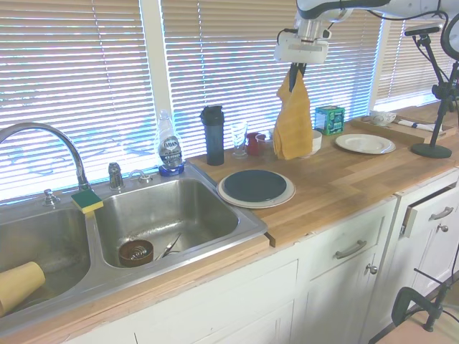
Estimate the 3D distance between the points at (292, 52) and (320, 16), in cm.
15.1
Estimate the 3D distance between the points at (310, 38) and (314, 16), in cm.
14.8
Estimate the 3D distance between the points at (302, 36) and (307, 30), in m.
0.021
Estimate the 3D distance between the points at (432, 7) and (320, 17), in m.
0.265
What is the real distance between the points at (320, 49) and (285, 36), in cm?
15.0
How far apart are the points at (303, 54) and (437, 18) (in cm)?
38.3
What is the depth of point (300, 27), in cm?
88.1
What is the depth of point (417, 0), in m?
0.608
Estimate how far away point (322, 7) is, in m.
0.728
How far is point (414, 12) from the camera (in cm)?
62.9
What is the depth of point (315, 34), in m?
0.886
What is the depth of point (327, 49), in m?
0.958
